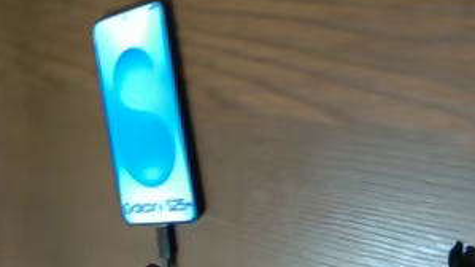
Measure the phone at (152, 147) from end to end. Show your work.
Physical size ≈ 15.7 cm
Edges: (129, 7), (165, 223)
Size in pixels = √((165 - 129)² + (223 - 7)²) = 219 px
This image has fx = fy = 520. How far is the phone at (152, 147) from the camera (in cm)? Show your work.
Distance = focal length · physical size / size in pixels = 520 · 15.7 / 219 = 37.3 cm
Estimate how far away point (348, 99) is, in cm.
30.4
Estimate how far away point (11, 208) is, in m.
0.471
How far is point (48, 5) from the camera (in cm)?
42.4
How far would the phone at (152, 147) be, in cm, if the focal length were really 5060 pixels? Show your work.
Distance = focal length · physical size / size in pixels = 5060 · 15.7 / 219 = 362.7 cm
